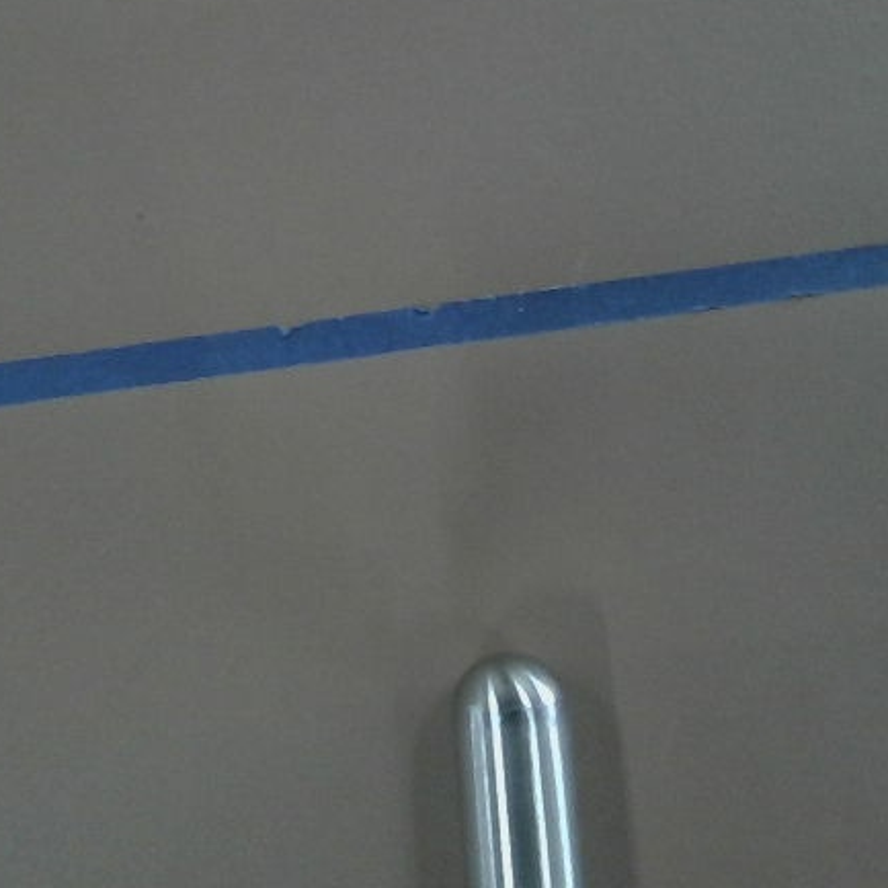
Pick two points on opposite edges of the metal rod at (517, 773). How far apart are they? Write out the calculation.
Physical size ≈ 2.3 cm
Edge pixels: (465, 778), (571, 769)
Apparent size = sqrt((571 - 465)^2 + (778 - 769)^2) = 106 px
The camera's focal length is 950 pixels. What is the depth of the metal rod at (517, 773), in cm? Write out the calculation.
Depth = focal length * physical size / apparent size = 950 * 2.3 / 106 = 20.6 cm
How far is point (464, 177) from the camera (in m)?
0.220
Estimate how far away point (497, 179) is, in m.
0.220
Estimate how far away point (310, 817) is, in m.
0.212
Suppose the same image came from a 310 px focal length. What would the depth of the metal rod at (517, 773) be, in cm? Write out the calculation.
Depth = focal length * physical size / apparent size = 310 * 2.3 / 106 = 6.7 cm
